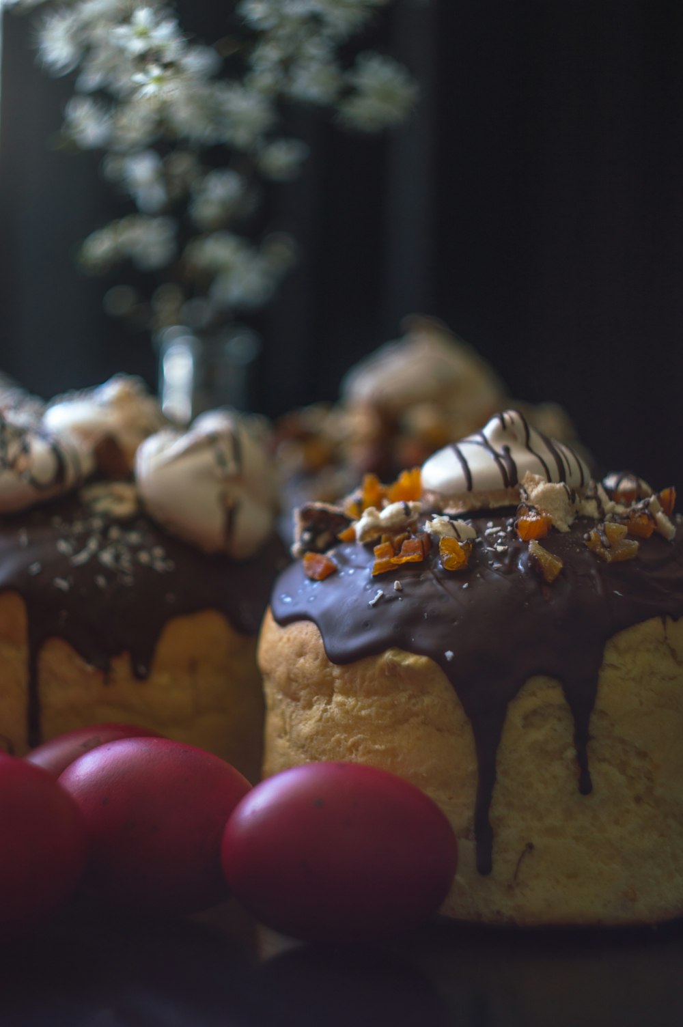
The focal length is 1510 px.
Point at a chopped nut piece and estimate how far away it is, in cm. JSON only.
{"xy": [386, 521], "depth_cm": 41.6}
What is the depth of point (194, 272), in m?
0.646
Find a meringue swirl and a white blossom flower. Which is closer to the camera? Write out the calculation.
Meringue swirl: at (503, 459), depth ≈ 41.7 cm
White blossom flower: at (377, 93), depth ≈ 49.3 cm
Depths: 41.7 < 49.3
Closer: meringue swirl
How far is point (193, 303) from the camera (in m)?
0.674
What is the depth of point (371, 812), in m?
0.357
